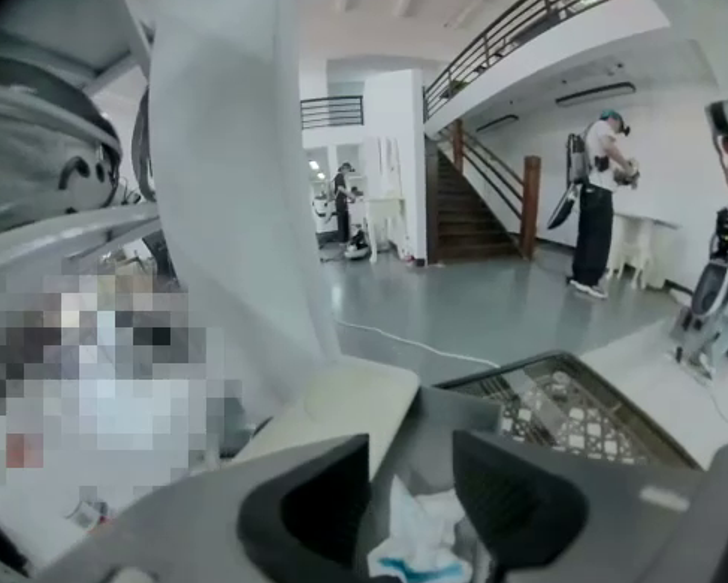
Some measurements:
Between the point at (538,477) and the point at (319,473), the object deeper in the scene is the point at (319,473).
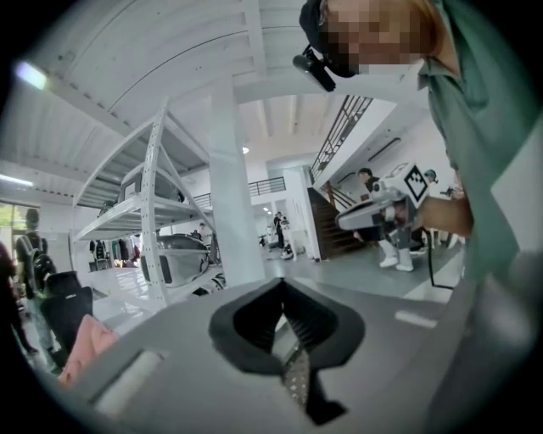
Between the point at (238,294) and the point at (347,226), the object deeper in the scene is the point at (347,226).
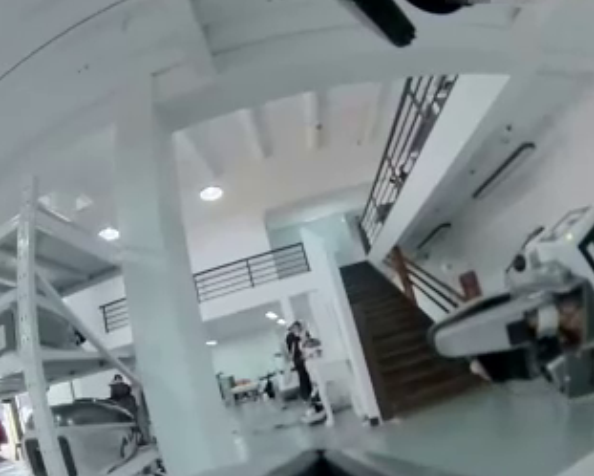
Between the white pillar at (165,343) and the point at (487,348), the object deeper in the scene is the white pillar at (165,343).
